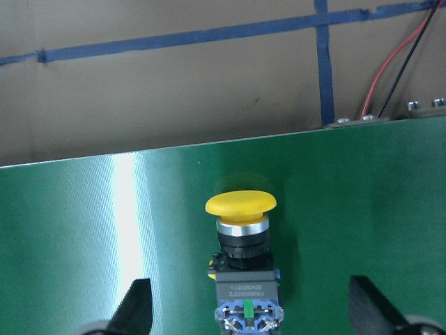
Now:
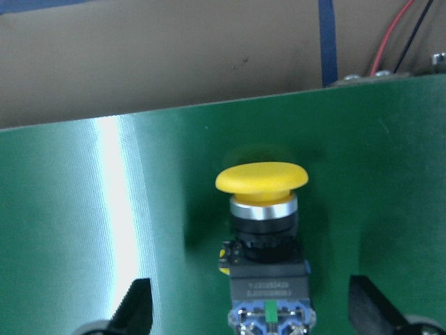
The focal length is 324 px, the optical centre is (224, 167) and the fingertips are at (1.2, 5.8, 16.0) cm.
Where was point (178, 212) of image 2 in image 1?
[177, 230]
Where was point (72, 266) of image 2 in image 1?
[88, 274]
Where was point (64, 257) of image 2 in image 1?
[82, 265]
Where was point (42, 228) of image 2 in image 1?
[66, 242]
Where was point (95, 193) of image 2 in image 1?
[109, 214]
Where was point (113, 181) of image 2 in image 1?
[126, 204]
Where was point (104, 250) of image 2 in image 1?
[116, 260]
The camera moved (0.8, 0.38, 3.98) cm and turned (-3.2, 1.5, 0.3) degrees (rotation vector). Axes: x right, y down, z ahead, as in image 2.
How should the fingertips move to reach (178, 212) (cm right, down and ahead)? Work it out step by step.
Same point in image 1: (177, 230)
Lens distortion: small
With the camera's turn undone = (177, 230) rotated by (3.2, -1.5, -0.3) degrees = (169, 212)
Parallax in x = 169 - 178 = -9 px, too small to triangulate
Depth by eye ≈ 16.8 cm
Right of the camera = (x - centre x) · depth / focal length = (178 - 224) · 16.8 / 324 = -2.4 cm
Down from the camera = (y - centre y) · depth / focal length = (212 - 167) · 16.8 / 324 = 2.3 cm
From the fingertips = (right, down, depth) - fingertips = (-2.4, 2.3, 16.8) - (1.2, 5.8, 16.0) = (-3.6, -3.5, 0.8) cm
Between the fingers? no
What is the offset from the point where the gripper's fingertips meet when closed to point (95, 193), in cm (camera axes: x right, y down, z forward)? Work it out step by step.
Same point in image 1: (109, 214)
Lens distortion: small
With the camera's turn undone = (109, 214) rotated by (3.2, -1.5, -0.3) degrees = (100, 197)
Parallax in x = 100 - 95 = 5 px, too small to triangulate
Depth by eye ≈ 17.0 cm
Right of the camera = (x - centre x) · depth / focal length = (95 - 224) · 17.0 / 324 = -6.8 cm
Down from the camera = (y - centre y) · depth / focal length = (193 - 167) · 17.0 / 324 = 1.4 cm
From the fingertips = (right, down, depth) - fingertips = (-6.8, 1.4, 17.0) - (1.2, 5.8, 16.0) = (-8.0, -4.4, 1.0) cm
Between the fingers? no
